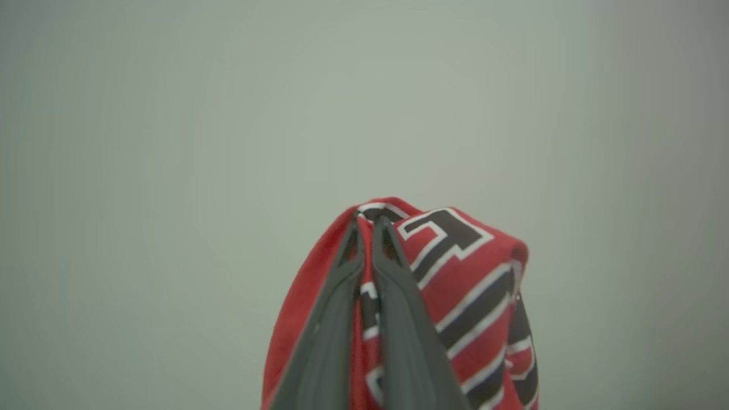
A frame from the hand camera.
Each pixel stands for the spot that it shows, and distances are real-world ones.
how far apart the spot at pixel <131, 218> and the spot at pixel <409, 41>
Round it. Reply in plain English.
Straight-line distance, the spot at pixel <131, 218> to the spot at pixel <409, 41>: 0.52 m.
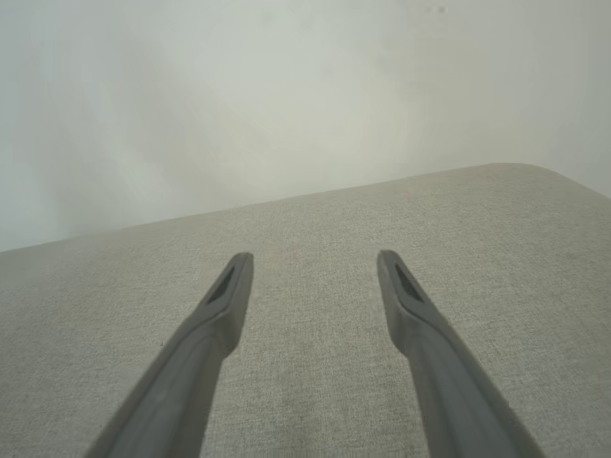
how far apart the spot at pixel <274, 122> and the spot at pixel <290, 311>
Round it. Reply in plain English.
Straight-line distance, the spot at pixel <274, 122> to the spot at pixel <290, 311>: 0.41 m.
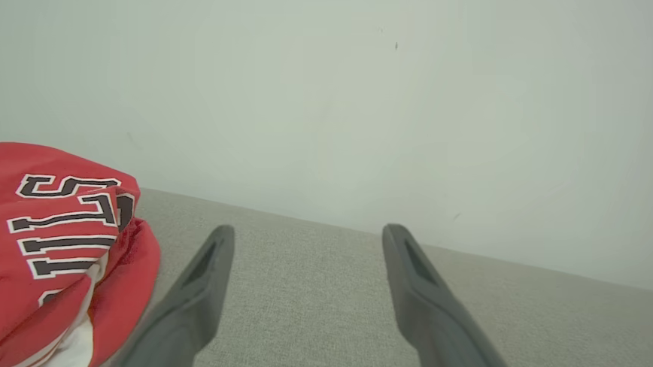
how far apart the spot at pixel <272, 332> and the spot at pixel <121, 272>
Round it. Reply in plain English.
Straight-line distance, the spot at pixel <272, 332> to the spot at pixel <121, 272>: 0.13 m.
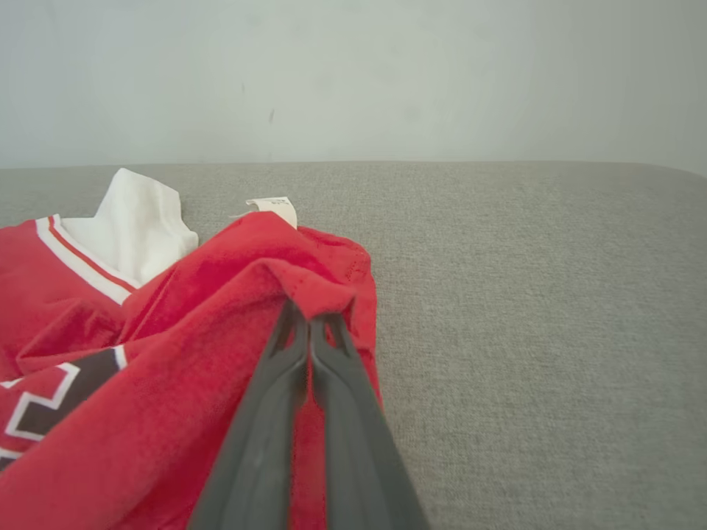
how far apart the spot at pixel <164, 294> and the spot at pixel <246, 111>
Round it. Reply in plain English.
Straight-line distance, the spot at pixel <164, 294> to the spot at pixel <246, 111>: 0.41 m.
